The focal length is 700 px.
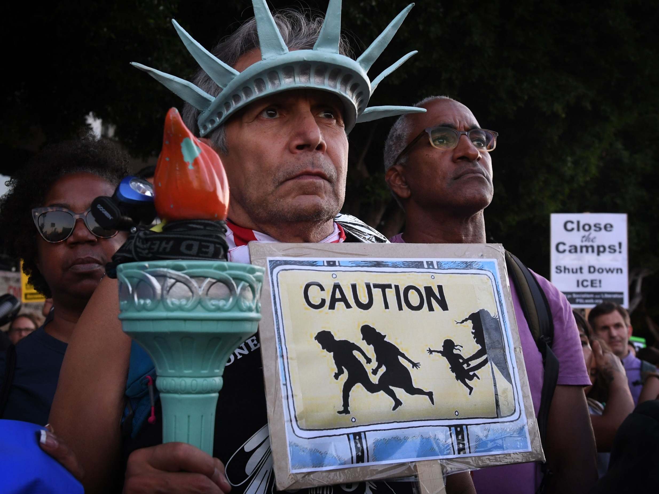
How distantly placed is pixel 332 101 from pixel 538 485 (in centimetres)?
152

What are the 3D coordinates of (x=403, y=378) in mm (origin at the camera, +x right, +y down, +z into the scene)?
(175, 310, 1655)

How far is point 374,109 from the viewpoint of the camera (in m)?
2.19

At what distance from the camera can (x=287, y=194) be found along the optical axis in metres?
1.90

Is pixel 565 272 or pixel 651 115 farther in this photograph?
pixel 651 115

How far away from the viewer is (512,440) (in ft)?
5.58

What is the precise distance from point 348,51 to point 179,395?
156cm

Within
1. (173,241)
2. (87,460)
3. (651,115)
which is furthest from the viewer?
(651,115)

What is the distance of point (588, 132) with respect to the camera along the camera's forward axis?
11.3m

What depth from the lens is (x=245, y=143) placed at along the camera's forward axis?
1.93 m

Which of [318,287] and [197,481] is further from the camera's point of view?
[318,287]

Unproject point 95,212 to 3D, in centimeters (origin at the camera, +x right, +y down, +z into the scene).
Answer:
(-46, -7, 137)

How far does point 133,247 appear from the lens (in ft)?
4.33

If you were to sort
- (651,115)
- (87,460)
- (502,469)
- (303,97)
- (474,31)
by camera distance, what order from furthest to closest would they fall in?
(651,115) > (474,31) > (502,469) > (303,97) > (87,460)

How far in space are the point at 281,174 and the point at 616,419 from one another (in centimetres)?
281

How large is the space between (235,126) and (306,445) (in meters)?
0.90

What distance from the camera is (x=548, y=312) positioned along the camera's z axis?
8.38 ft

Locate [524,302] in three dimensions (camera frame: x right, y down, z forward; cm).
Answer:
(71, 20, 254)

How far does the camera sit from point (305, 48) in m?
2.04

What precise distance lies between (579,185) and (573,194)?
9.29 feet

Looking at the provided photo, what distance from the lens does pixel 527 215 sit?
476 inches

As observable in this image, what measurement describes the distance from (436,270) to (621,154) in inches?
603
